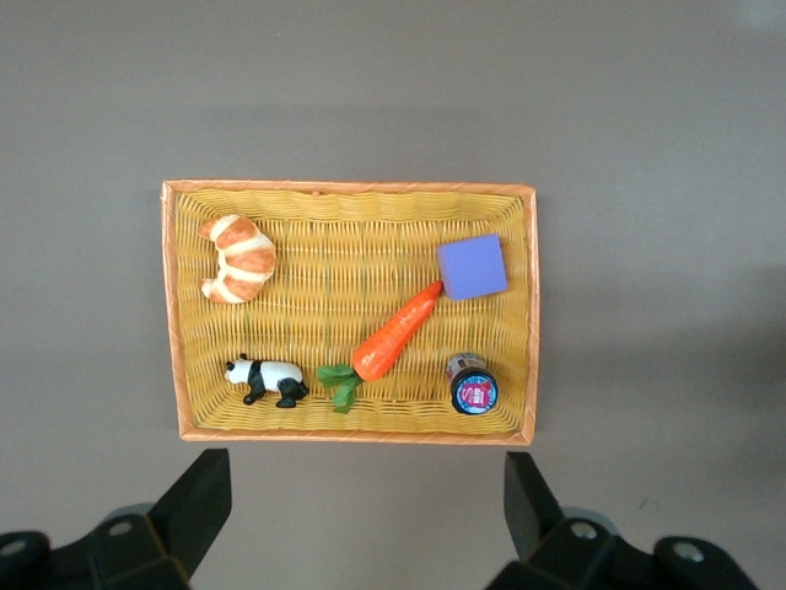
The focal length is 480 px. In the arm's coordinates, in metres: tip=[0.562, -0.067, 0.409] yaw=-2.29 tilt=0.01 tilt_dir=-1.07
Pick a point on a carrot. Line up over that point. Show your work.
Carrot: pixel (377, 353)
Where the gripper would land: (386, 330)
Offset right in the picture ≈ -0.012 m
Offset up in the picture ≈ -0.025 m
Picture right, in the arm's axes = (cos(yaw), sin(yaw)) = (cos(-2.29), sin(-2.29)) = (-0.659, -0.752)
Picture up, in the arm's axes = (-sin(yaw), cos(yaw)) = (0.752, -0.659)
Move = offset right · picture right + offset up · picture up = -0.012 · (-0.659, -0.752) + (-0.025) · (0.752, -0.659) = (-0.011, 0.025) m
Goal = tip + move = (0.562, -0.067) + (-0.011, 0.025) = (0.551, -0.042) m
Distance to move = √((-0.011)² + 0.025²) = 0.027 m
Lined up before the move (within 0.02 m)? 0.027 ≥ 0.02, so no
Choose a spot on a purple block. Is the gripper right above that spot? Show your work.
Purple block: pixel (470, 263)
Where the gripper would land: (386, 330)
Offset right in the picture ≈ 0.091 m
Offset up in the picture ≈ 0.073 m
Picture right, in the arm's axes = (cos(yaw), sin(yaw)) = (cos(-2.29), sin(-2.29)) = (-0.659, -0.752)
Picture up, in the arm's axes = (-sin(yaw), cos(yaw)) = (0.752, -0.659)
Move = offset right · picture right + offset up · picture up = 0.091 · (-0.659, -0.752) + 0.073 · (0.752, -0.659) = (-0.005, -0.117) m
Goal = tip + move = (0.562, -0.067) + (-0.005, -0.117) = (0.557, -0.184) m
Distance to move = √((-0.005)² + (-0.117)²) = 0.117 m
Lined up (within 0.02 m)? 0.117 ≥ 0.02, so no
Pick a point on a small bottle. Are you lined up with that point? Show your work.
Small bottle: pixel (473, 386)
Where the gripper would land: (386, 330)
Offset right in the picture ≈ 0.089 m
Offset up in the picture ≈ -0.053 m
Picture right, in the arm's axes = (cos(yaw), sin(yaw)) = (cos(-2.29), sin(-2.29)) = (-0.659, -0.752)
Picture up, in the arm's axes = (-sin(yaw), cos(yaw)) = (0.752, -0.659)
Move = offset right · picture right + offset up · picture up = 0.089 · (-0.659, -0.752) + (-0.053) · (0.752, -0.659) = (-0.099, -0.032) m
Goal = tip + move = (0.562, -0.067) + (-0.099, -0.032) = (0.463, -0.099) m
Distance to move = √((-0.099)² + (-0.032)²) = 0.104 m
Lined up (within 0.02 m)? 0.104 ≥ 0.02, so no
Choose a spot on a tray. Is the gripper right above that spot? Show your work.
Tray: pixel (356, 242)
Where the gripper would land: (386, 330)
Offset right in the picture ≈ -0.034 m
Offset up in the picture ≈ 0.100 m
Picture right, in the arm's axes = (cos(yaw), sin(yaw)) = (cos(-2.29), sin(-2.29)) = (-0.659, -0.752)
Picture up, in the arm's axes = (-sin(yaw), cos(yaw)) = (0.752, -0.659)
Move = offset right · picture right + offset up · picture up = -0.034 · (-0.659, -0.752) + 0.100 · (0.752, -0.659) = (0.098, -0.040) m
Goal = tip + move = (0.562, -0.067) + (0.098, -0.040) = (0.660, -0.107) m
Distance to move = √(0.098² + (-0.040)²) = 0.106 m
Lined up (within 0.02 m)? 0.106 ≥ 0.02, so no
